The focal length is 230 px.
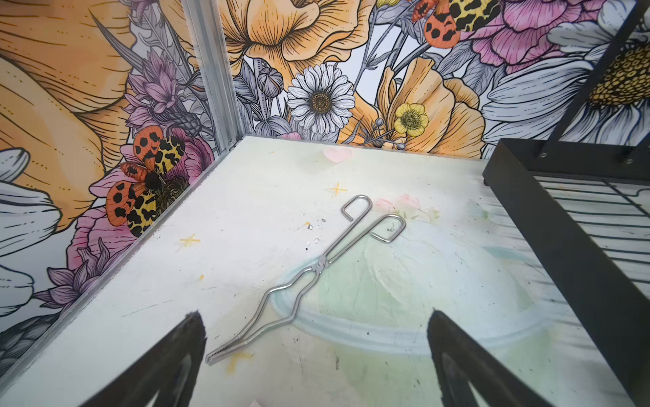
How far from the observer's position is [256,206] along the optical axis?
305 mm

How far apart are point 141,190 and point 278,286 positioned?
247 millimetres

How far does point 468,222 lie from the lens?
282 mm

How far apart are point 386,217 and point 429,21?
27.5 centimetres

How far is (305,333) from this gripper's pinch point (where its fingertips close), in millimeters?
112

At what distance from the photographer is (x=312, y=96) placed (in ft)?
1.41

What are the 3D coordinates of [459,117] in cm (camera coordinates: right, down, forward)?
(24.5, -12.6, 39.3)

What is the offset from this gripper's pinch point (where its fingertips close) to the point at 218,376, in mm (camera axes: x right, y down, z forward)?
(-72, 74, 75)

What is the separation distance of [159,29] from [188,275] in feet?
1.03

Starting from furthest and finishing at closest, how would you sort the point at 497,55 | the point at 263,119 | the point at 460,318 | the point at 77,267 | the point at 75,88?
the point at 263,119 > the point at 497,55 > the point at 77,267 > the point at 75,88 > the point at 460,318

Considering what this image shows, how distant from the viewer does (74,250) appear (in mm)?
249

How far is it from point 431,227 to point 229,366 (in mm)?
245

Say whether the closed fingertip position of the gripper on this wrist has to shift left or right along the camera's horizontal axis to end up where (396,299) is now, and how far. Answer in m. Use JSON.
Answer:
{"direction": "right", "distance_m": 0.074}

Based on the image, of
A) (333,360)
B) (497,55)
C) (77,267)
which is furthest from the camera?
(497,55)

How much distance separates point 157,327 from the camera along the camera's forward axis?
0.19 metres

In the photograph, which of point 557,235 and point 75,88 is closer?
point 557,235

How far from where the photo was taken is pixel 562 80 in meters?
0.34

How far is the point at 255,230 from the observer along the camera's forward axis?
27.4 centimetres

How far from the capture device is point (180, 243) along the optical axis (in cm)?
26.0

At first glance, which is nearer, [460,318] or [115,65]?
[460,318]

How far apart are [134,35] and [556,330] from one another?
1.725 ft

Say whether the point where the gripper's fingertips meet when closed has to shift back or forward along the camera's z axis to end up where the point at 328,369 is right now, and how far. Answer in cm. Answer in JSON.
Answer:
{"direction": "forward", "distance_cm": 7.8}

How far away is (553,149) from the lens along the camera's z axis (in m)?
0.30

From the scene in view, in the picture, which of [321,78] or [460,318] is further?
[321,78]

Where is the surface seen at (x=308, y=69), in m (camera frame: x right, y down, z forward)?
(-0.015, -0.209, 0.404)

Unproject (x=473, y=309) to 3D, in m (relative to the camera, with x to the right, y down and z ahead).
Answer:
(0.140, 0.095, 0.205)

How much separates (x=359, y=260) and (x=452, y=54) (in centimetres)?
32.7
